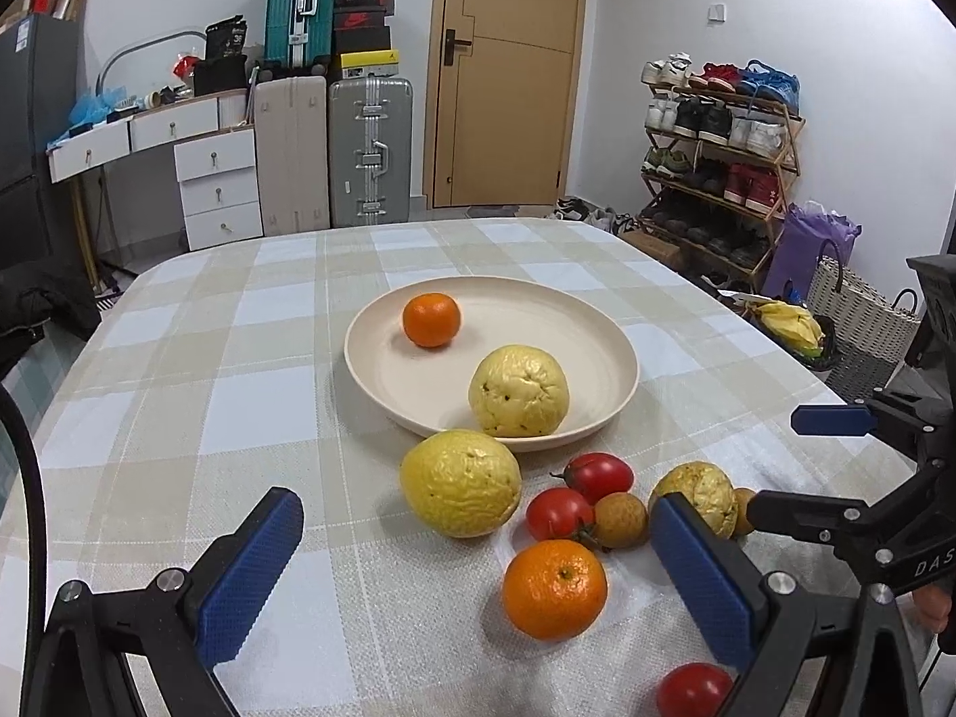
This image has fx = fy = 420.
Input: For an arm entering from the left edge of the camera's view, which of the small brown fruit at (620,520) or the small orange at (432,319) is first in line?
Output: the small orange
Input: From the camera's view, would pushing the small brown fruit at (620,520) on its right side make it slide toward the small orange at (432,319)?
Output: yes
